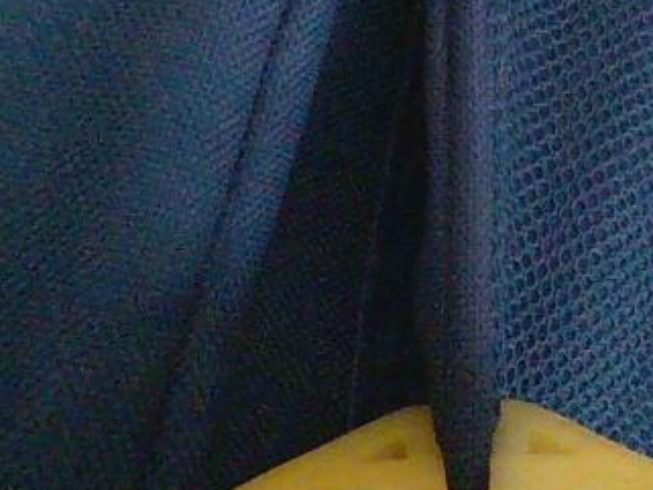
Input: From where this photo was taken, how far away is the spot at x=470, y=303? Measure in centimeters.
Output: 7.9 cm
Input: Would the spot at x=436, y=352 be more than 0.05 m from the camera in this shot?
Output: Yes
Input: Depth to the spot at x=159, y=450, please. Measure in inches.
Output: 3.6 in
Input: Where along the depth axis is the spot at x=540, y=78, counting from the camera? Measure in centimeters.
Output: 9.2 cm
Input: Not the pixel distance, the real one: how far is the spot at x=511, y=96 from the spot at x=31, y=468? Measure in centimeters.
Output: 6.5 cm
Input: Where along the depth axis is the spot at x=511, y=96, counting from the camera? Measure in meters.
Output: 0.089 m
